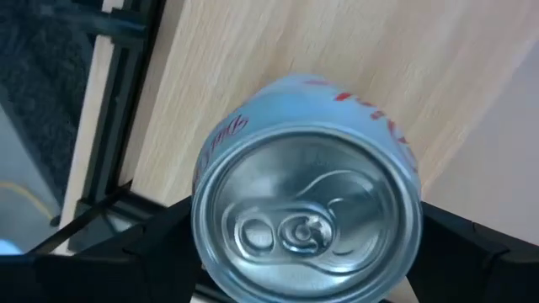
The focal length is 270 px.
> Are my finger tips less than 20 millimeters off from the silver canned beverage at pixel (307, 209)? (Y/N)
N
